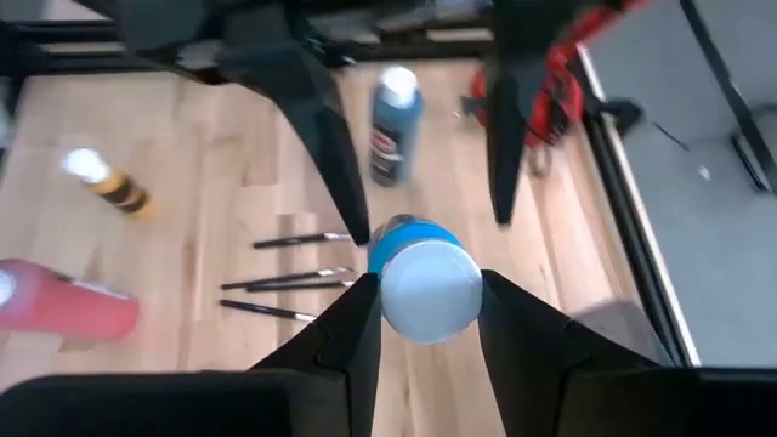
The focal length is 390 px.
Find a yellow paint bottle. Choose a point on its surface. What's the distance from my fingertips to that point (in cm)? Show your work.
Where the fingertips would meet: pixel (435, 286), depth ≈ 10.9 cm
Yellow paint bottle: pixel (106, 181), depth ≈ 38.1 cm
Forward = object depth − fingertip depth = 38.1 − 10.9 = 27.2 cm
Right of the fingertips ≈ -29.6 cm
Down from the fingertips ≈ -5.5 cm
Straight-line distance = √(forward² + right² + down²) = √(27.2² + (-29.6)² + (-5.5)²) = 40.6 cm
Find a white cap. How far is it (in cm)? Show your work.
Location: (430, 277)
Edges: (430, 240), (430, 342)
Size in the image = 342 − 240 = 102 px
Actual size ≈ 2.7 cm
Distance from the camera = focal length × actual size ÷ size in the image = 390 × 2.7 ÷ 102 = 10.3 cm
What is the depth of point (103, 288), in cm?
36.3
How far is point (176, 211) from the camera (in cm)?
45.4
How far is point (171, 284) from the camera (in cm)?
42.2
